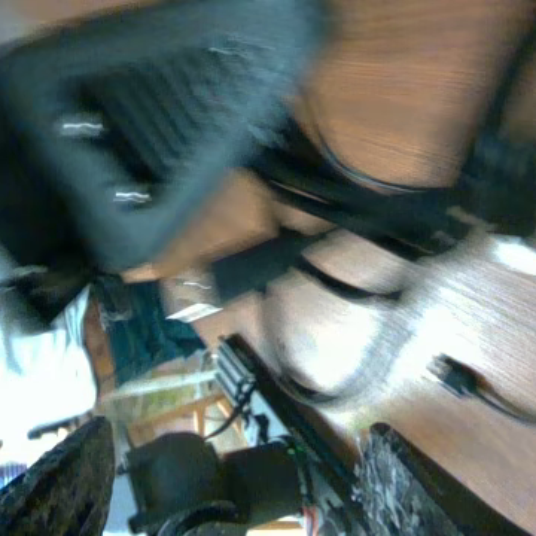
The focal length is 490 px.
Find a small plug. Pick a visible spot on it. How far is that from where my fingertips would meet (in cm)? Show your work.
Where the fingertips would meet: pixel (241, 444), depth ≈ 9.5 cm
Small plug: pixel (457, 377), depth ≈ 29.4 cm
Forward = object depth − fingertip depth = 29.4 − 9.5 = 19.9 cm
Right of the fingertips ≈ 13.2 cm
Down from the fingertips ≈ 3.3 cm
Distance = √(forward² + right² + down²) = √(19.9² + 13.2² + 3.3²) = 24.1 cm
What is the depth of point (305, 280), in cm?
44.4
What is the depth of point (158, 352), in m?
1.028
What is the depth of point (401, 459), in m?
0.075
